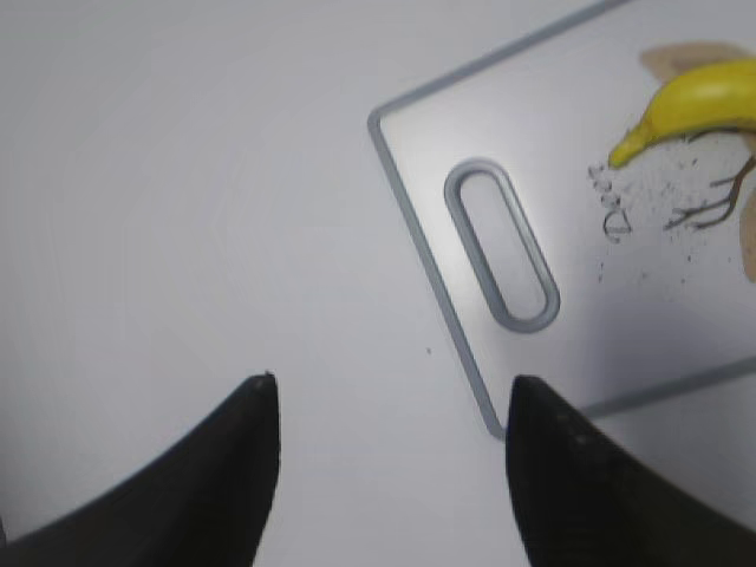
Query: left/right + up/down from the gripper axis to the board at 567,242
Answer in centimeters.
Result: right by 10.4 centimeters / down by 3.2 centimeters
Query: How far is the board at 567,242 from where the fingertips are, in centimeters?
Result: 24.3 centimeters
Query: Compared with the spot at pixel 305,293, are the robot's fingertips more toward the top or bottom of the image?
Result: bottom
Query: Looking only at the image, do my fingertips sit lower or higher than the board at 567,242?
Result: lower
